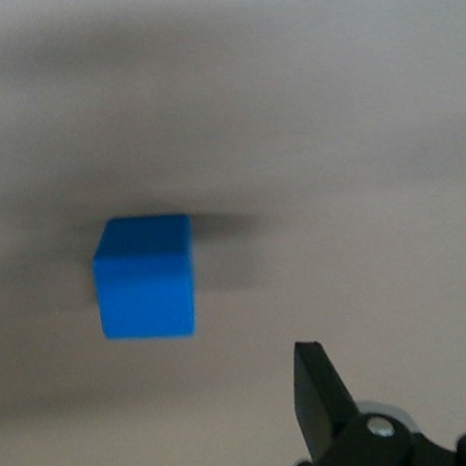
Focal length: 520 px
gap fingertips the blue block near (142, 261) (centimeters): 10
